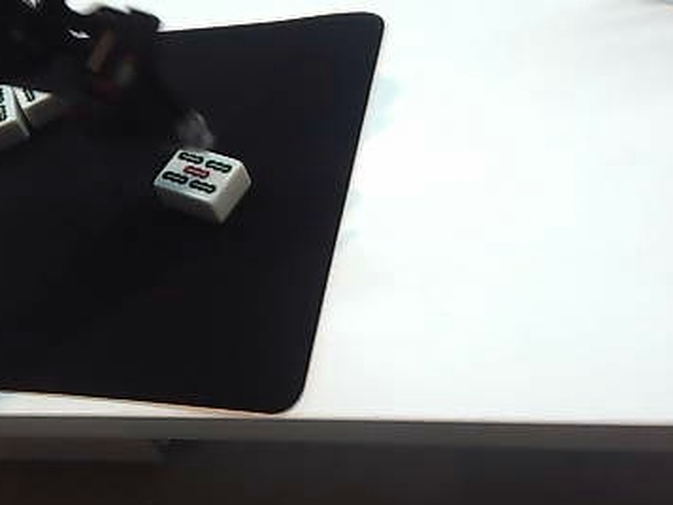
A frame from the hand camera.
Camera-to-lone tile seen at (202, 183) range, in mm? Answer in a sentence. Don't guess: give N/A if it isn't shown.

From where the picture was taken, the lone tile seen at (202, 183) is about 467 millimetres away.

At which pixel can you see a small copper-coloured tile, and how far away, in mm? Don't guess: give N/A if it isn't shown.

N/A

For this image, determine the depth of point (185, 195). I need it in mm. Answer in a sentence.

The estimated depth of point (185, 195) from the camera is 466 millimetres.

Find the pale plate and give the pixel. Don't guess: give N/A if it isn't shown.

N/A

